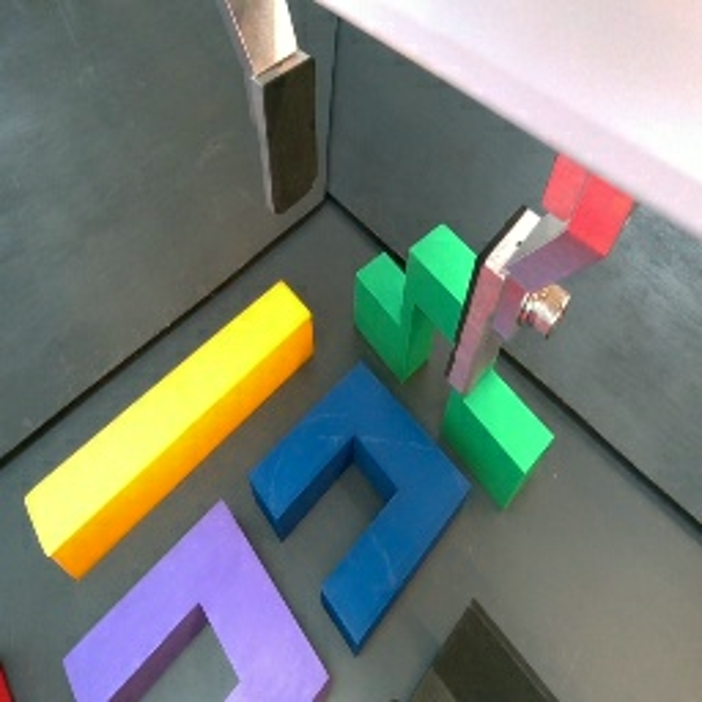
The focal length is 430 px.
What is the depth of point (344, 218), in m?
0.430
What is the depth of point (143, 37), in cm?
33.1
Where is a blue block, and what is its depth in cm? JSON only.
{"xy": [360, 423], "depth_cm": 28.7}
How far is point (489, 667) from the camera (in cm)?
22.3
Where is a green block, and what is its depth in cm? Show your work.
Pixel: (494, 431)
Edge pixels: (464, 463), (524, 407)
Size in the image = sqrt((524 - 464)^2 + (463 - 407)^2) = 82 px
Physical size ≈ 5.3 cm
Distance = focal length * physical size / size in the image = 430 * 5.3 / 82 = 27.8 cm
